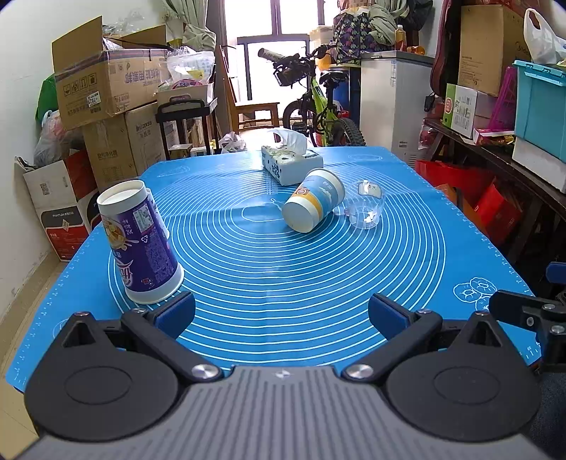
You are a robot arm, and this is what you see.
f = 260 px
Find the blue-and-yellow cup and give the pixel. Write "none" for anything that's not in the picture. Answer: (313, 205)
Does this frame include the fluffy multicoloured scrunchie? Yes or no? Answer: no
Looking at this photo, what's the depth of the purple paper cup at (140, 244)? Write "none" for anything that's not in the picture. Answer: about 233 millimetres
Locate a blue mat with one point. Write "none" for anything that's not in the picture. Answer: (283, 269)
What's the camera's distance to the surface at (431, 204)? Answer: about 422 millimetres
